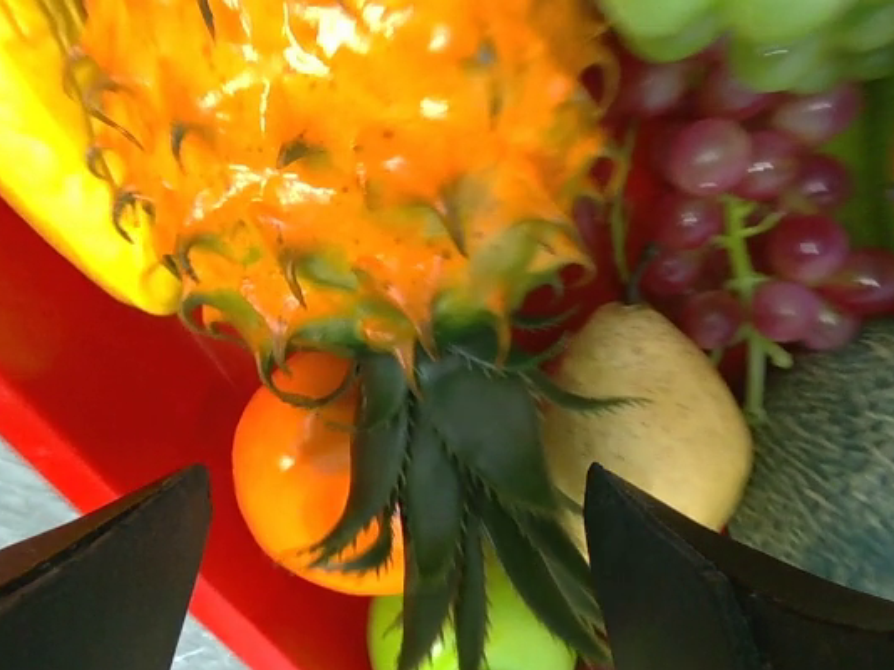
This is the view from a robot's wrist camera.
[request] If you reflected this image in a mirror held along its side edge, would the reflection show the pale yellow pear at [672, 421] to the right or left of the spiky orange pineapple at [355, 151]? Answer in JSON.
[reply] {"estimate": "left"}
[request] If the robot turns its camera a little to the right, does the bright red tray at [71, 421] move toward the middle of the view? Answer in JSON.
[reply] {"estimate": "no"}
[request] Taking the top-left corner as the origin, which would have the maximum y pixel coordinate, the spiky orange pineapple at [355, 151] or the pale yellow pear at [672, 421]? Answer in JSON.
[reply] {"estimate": "the pale yellow pear"}
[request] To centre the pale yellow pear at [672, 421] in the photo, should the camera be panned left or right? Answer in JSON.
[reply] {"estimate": "right"}
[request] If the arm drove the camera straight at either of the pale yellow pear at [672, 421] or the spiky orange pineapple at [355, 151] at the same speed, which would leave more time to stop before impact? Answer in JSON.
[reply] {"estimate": "the pale yellow pear"}
